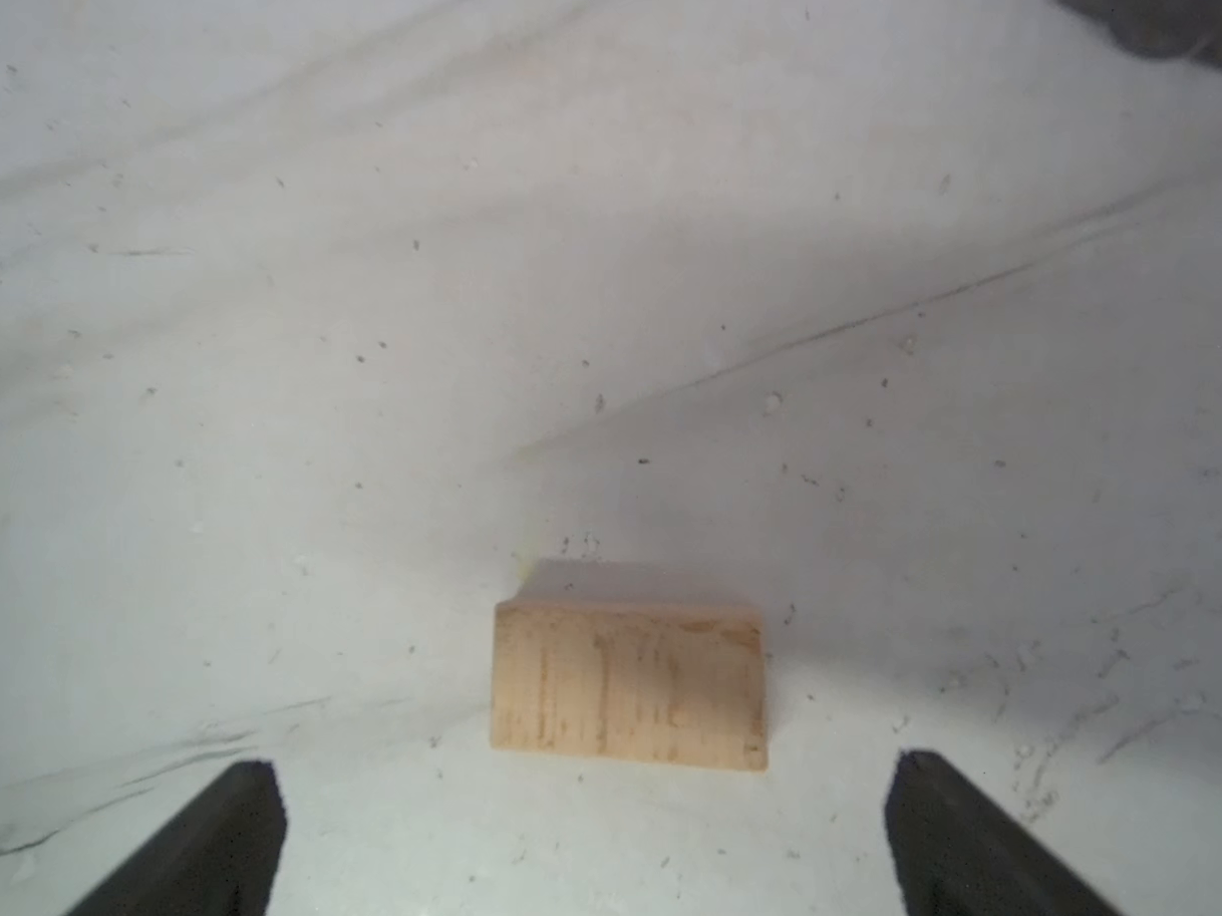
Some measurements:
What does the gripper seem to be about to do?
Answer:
It seems to be lining up to pick up the wooden piece between its open fingers.
longest dimension the rectangular block at 629,690
Answer:
about 2.3 inches
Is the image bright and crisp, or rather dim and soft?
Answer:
It is rather dim and a little soft, with the gripper tips at the edges blurry.
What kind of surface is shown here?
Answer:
A pale, marble-look surface with grey veins
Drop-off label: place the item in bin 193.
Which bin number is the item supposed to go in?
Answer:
Bin 193
